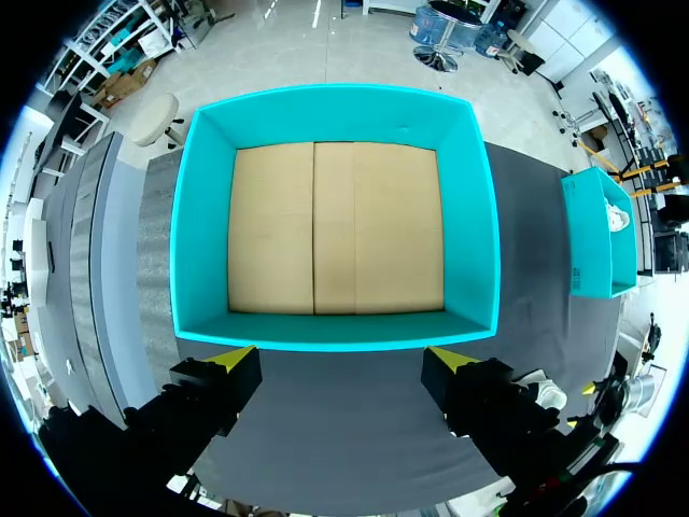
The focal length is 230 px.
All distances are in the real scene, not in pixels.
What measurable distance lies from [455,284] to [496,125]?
0.394 meters

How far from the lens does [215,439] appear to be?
345mm

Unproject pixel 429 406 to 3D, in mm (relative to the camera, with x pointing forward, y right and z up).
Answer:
(346, 163, -268)

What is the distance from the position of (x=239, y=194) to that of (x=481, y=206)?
35.8 cm

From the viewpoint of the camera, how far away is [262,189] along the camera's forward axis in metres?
0.339

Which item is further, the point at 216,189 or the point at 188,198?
the point at 216,189

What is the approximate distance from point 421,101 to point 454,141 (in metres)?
0.083

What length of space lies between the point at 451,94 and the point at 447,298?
44.1cm

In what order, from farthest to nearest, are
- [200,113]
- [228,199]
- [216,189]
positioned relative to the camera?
1. [228,199]
2. [216,189]
3. [200,113]

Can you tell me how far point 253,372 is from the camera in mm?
95

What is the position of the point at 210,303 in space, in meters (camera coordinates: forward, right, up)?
(0.282, -0.188, -0.056)

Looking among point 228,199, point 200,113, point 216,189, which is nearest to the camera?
point 200,113

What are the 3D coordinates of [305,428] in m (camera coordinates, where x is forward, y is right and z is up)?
(0.344, -0.071, -0.309)

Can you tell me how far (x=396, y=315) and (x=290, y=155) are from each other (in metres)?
0.306

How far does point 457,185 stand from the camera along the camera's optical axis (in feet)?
0.942

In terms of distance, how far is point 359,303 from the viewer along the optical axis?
1.110 feet

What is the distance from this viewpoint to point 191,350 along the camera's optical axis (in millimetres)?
343

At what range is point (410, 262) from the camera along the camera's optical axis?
0.341 metres

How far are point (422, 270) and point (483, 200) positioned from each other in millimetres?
151

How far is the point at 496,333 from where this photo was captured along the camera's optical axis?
0.347 meters

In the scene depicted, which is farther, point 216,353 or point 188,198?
point 216,353

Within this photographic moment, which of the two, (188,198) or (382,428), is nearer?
(188,198)

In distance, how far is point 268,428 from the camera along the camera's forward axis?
1.128 ft
